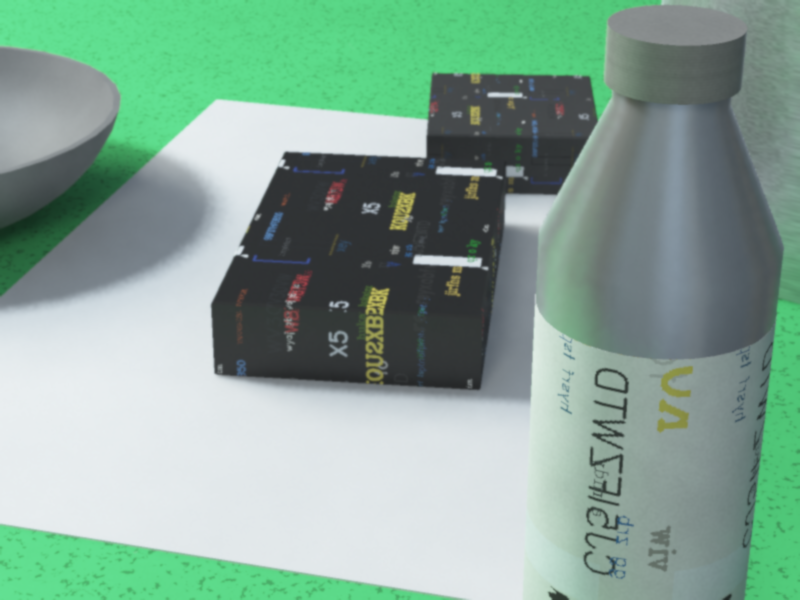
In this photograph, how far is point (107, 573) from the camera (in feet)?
1.540

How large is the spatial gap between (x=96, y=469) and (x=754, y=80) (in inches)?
10.47

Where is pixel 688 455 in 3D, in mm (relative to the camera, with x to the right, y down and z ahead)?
(65, 35, 384)

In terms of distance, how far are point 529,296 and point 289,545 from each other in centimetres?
17.9

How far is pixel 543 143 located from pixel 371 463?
0.225 meters

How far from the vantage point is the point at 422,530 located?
48.8 centimetres

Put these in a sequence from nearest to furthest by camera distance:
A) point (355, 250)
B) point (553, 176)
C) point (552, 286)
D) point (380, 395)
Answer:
point (552, 286), point (380, 395), point (355, 250), point (553, 176)

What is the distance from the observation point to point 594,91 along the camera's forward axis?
83.4cm

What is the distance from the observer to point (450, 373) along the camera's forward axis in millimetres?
559

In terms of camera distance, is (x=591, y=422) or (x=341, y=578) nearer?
(x=591, y=422)

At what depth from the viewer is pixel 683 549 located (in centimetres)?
39.5

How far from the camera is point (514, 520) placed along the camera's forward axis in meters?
0.493

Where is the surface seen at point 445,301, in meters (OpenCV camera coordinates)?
(0.015, 0.000, 0.559)

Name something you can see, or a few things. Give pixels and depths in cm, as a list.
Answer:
- bottle (653, 329): 36.9 cm

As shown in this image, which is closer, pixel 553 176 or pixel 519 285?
pixel 519 285

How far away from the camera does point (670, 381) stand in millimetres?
375

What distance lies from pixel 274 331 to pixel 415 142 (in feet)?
0.749

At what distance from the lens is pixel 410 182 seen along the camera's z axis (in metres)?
0.651
